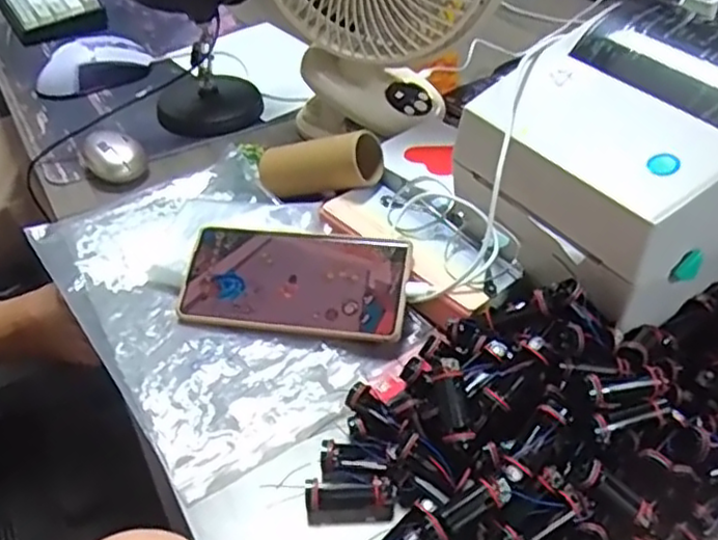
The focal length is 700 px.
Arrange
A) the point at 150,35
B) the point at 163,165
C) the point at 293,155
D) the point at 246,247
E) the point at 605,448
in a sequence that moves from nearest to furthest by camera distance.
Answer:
the point at 605,448
the point at 246,247
the point at 293,155
the point at 163,165
the point at 150,35

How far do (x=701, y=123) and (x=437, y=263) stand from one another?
0.190 m

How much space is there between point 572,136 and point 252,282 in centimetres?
24.0

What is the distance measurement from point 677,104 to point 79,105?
1.987 ft

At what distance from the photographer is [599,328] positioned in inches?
16.09

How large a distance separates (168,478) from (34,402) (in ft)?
3.503

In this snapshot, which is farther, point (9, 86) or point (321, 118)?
point (9, 86)

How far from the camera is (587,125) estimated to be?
0.448 metres

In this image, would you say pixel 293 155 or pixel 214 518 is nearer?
pixel 214 518

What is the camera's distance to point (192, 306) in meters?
0.508

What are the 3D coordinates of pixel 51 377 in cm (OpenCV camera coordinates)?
(-59.5, 20.8, 136.4)

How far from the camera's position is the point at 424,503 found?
15.17 inches

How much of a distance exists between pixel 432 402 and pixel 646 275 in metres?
0.148

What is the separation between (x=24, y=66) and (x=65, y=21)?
87 mm

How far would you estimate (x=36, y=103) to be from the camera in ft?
2.484

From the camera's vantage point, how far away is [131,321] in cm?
51.2

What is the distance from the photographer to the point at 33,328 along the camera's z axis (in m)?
0.717

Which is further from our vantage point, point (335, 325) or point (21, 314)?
point (21, 314)

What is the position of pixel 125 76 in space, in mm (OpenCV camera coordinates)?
(-265, -219, 797)

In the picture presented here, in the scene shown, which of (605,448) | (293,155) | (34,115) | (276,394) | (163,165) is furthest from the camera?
(34,115)

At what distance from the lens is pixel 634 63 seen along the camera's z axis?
46.3 centimetres

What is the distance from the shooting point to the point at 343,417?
438mm

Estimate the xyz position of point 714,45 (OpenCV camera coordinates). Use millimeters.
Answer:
(225, -142, 446)
